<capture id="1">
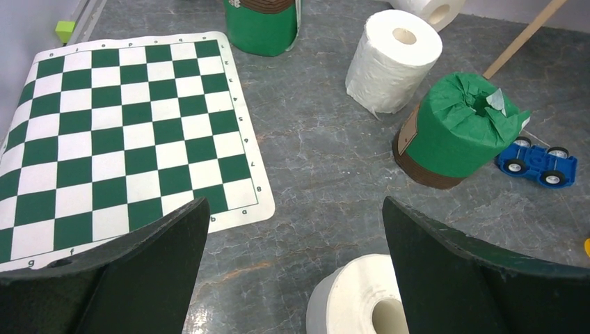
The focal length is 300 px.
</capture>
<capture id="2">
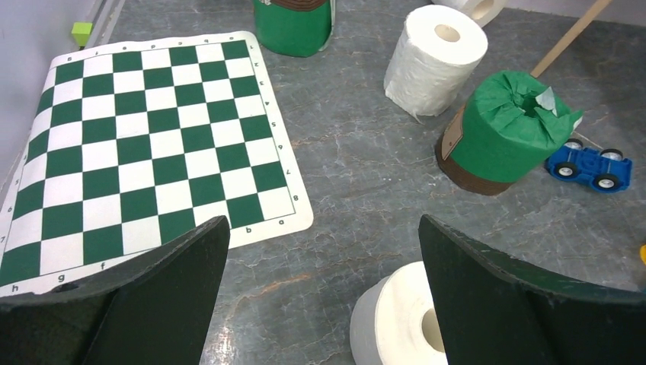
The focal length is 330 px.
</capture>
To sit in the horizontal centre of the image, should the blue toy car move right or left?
left
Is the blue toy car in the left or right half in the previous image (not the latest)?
right
